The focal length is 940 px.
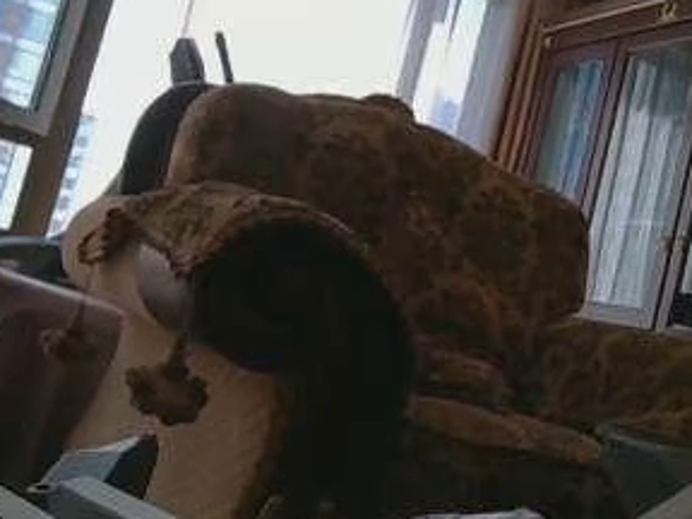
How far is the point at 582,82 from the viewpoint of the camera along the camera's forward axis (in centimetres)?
398.6

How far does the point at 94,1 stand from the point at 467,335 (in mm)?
2502

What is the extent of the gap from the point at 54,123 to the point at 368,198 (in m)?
2.154

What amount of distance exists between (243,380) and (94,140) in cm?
264.5

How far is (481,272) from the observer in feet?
6.450

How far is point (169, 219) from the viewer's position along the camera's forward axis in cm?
123.0

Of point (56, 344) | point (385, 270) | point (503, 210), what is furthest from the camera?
point (503, 210)

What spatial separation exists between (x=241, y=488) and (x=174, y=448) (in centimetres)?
25.5

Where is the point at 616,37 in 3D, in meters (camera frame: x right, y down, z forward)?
(1.092, -0.900, 3.786)

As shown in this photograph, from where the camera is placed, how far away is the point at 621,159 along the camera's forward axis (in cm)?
367.0

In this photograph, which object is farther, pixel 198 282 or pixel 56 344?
pixel 56 344

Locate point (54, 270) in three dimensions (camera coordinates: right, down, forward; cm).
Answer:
(-79.1, 2.9, 254.4)

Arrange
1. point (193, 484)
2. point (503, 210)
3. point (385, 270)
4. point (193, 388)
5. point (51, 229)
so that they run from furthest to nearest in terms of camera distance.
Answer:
point (51, 229), point (503, 210), point (385, 270), point (193, 484), point (193, 388)

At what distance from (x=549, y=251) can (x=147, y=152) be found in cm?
89.8

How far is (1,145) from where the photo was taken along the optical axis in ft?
11.825

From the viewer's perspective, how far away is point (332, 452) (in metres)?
1.207

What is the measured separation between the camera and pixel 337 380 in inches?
47.36

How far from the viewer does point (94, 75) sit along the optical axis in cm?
368.2

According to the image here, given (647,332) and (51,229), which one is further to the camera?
(51,229)

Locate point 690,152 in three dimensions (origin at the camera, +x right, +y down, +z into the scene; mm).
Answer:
(1204, -375, 3284)

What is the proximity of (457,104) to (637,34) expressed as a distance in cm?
87.5

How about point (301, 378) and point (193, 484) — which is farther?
point (193, 484)

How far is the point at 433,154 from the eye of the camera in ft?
6.560
